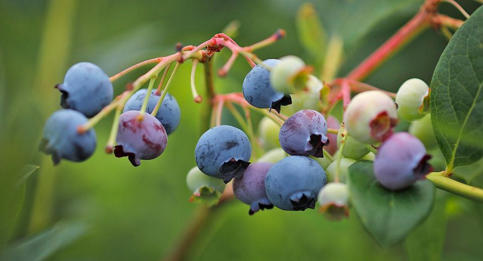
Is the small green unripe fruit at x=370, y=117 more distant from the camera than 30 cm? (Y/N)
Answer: N
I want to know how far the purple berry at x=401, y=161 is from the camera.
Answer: The purple berry at x=401, y=161 sits about 16.2 cm away.
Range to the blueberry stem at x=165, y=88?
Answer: 18.1 cm or so.
